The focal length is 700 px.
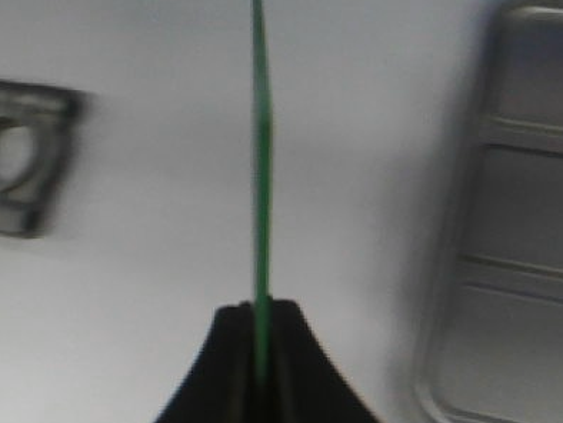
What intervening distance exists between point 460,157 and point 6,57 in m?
0.16

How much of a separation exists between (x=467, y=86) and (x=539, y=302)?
0.07 metres

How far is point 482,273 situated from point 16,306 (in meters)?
0.14

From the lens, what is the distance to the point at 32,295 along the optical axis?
0.737 feet

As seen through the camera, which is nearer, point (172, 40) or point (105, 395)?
point (105, 395)

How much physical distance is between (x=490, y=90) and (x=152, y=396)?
0.459 ft

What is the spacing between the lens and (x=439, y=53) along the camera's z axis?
0.735 feet

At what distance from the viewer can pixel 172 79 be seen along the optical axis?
234mm

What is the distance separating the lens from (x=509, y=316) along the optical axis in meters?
0.21

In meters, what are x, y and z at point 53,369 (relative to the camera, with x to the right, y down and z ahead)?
(-0.071, 0.049, 0.219)

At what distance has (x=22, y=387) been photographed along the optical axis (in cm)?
21.9

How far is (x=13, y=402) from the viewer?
0.715ft

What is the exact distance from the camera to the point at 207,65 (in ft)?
0.77

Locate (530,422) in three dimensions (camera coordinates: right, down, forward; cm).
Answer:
(6.9, 5.8, 20.1)

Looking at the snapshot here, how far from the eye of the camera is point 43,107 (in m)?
0.23

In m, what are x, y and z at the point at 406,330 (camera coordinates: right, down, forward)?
(0.037, 0.035, 0.211)

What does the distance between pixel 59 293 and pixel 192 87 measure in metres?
0.08

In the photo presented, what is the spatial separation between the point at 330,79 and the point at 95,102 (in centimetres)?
8.1

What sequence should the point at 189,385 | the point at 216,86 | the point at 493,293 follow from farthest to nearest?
1. the point at 216,86
2. the point at 493,293
3. the point at 189,385

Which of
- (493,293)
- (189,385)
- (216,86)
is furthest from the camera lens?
(216,86)

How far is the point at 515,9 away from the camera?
0.22 meters

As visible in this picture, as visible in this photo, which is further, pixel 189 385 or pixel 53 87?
pixel 53 87
